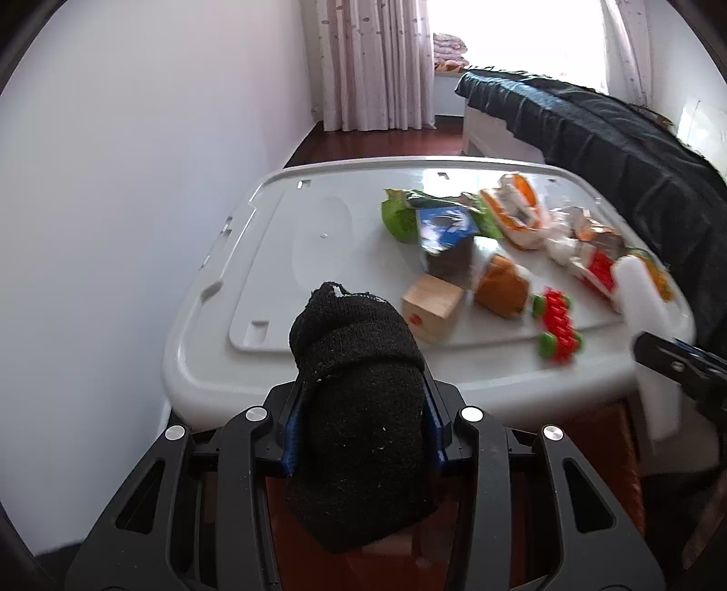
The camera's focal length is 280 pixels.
Query: How far does the camera sit from the black sock located at (359, 400) in meters?
Result: Approximately 0.077 meters.
Query: Figure out whether the spot at (133, 344) or the orange plush located at (500, 284) is nearer the camera.
Result: Going with the orange plush located at (500, 284).
Query: Where along the depth axis is the white table located at (282, 237), counting from the camera in meters?
Result: Looks like 0.329 meters.
